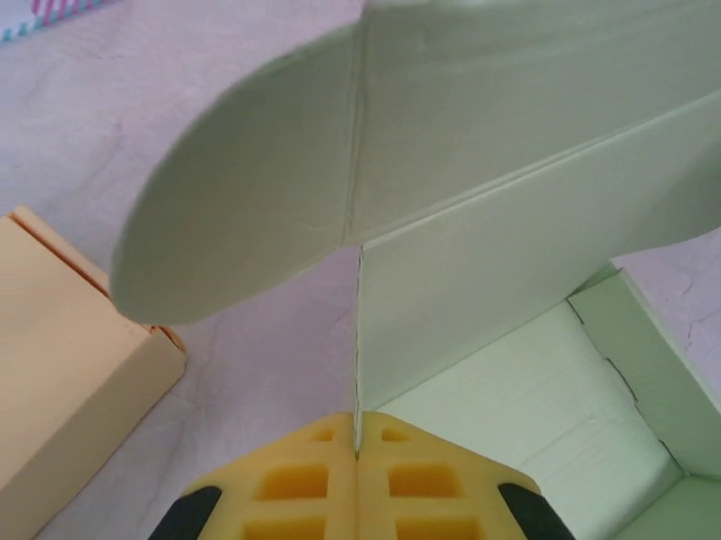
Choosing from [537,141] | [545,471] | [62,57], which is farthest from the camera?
[62,57]

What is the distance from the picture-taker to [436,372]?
0.205m

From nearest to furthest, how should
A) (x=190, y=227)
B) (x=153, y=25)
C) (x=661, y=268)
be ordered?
1. (x=190, y=227)
2. (x=661, y=268)
3. (x=153, y=25)

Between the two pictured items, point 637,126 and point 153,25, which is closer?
point 637,126

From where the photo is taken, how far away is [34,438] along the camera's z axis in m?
0.167

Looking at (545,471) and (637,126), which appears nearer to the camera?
(637,126)

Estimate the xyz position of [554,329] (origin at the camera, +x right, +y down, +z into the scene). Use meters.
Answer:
(0.100, 0.029, 0.219)

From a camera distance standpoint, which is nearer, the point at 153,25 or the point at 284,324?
the point at 284,324

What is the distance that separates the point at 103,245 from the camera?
25.2 cm

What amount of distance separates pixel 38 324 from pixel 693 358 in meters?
0.324

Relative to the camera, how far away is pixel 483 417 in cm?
20.3

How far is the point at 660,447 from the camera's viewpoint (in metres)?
0.208

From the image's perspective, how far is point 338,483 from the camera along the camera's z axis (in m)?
0.064

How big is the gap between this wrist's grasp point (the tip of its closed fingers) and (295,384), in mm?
134

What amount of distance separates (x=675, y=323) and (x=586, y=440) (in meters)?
0.099

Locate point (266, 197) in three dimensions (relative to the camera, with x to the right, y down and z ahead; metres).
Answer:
(-0.012, -0.011, 0.063)

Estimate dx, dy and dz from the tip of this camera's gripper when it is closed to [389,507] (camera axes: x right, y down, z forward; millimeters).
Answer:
(4, -4, -35)

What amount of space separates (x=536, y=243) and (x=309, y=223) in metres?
0.086

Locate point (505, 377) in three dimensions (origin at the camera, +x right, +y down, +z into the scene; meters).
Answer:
(0.072, 0.050, 0.210)

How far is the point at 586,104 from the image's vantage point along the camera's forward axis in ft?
0.277

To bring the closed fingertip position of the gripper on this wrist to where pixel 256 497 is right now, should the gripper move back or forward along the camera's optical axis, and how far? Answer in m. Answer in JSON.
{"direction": "back", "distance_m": 0.030}

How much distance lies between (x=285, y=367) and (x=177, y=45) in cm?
26.5

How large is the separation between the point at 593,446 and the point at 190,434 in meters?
0.189

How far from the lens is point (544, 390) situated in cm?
20.9

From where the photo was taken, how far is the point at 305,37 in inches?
13.57

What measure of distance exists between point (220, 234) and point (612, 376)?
0.710 feet

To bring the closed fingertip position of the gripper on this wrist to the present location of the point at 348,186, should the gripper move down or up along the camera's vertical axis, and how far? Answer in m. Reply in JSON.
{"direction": "up", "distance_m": 0.048}
